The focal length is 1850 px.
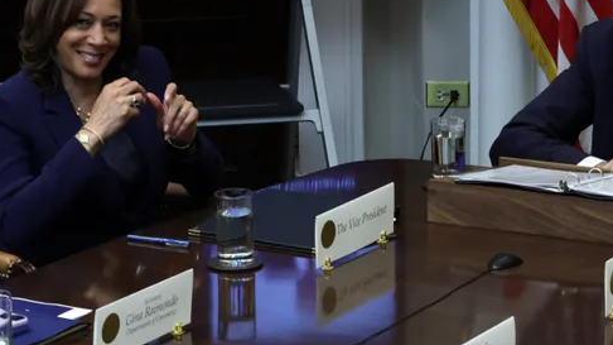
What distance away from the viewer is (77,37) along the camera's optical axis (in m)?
3.75

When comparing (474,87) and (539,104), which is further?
(474,87)

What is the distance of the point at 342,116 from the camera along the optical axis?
593 cm

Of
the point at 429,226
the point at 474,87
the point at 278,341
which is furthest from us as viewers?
the point at 474,87

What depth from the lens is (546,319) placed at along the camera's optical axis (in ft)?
9.49

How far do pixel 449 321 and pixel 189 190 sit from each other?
118 cm

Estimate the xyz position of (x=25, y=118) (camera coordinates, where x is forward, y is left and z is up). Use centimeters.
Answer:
(373, 56, 11)

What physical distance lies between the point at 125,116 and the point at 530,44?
6.45 ft

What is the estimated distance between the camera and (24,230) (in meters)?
3.63

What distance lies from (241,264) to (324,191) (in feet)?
1.84

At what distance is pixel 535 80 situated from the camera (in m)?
5.51

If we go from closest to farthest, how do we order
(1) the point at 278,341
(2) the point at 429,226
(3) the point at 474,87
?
(1) the point at 278,341 < (2) the point at 429,226 < (3) the point at 474,87

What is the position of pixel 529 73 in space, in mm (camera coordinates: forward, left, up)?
(5495, -664, 294)

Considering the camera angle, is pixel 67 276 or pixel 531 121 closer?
pixel 67 276

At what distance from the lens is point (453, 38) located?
19.3 feet

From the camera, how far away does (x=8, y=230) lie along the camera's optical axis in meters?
3.65

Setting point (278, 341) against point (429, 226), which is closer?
point (278, 341)

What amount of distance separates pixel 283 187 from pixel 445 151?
0.35 meters

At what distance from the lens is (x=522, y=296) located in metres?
3.01

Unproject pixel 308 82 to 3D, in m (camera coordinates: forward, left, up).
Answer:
(5.84, -0.01, 0.28)

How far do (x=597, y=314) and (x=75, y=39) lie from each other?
1.34 m

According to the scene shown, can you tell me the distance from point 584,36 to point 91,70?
1.08 meters

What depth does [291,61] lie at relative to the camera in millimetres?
5780
